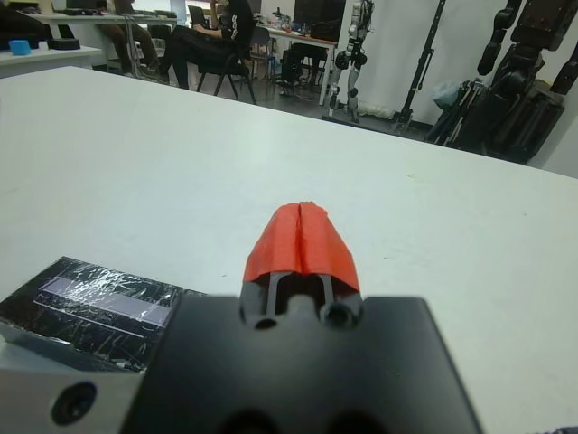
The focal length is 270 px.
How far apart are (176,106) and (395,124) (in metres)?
3.044

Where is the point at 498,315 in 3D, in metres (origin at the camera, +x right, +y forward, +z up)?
(0.170, 0.227, -0.069)

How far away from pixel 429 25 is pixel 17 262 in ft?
12.206

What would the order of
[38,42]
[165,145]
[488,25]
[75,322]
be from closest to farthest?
[75,322], [165,145], [38,42], [488,25]

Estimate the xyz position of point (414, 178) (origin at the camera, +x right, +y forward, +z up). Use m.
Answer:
(0.185, 0.424, 0.087)

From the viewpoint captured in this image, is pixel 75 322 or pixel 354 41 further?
pixel 354 41

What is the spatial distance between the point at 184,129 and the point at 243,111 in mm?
175

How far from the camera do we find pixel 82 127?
418 millimetres

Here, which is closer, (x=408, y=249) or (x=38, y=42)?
(x=408, y=249)

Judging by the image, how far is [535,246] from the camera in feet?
1.042

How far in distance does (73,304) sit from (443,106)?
11.471 feet

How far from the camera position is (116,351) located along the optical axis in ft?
0.460

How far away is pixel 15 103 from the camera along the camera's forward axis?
1.537ft

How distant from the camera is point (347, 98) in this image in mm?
3105

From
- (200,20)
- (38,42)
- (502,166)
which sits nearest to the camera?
(502,166)

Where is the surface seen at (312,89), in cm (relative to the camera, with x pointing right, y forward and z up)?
(23.6, 411.1, 221.0)

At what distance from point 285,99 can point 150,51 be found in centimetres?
167.9

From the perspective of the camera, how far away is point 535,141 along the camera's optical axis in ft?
7.569

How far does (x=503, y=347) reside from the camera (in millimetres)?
202

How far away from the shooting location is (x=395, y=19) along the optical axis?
2833 millimetres

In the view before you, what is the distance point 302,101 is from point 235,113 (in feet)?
11.114

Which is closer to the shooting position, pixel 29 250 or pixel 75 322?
pixel 75 322

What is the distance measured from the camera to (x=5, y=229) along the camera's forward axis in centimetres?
22.8
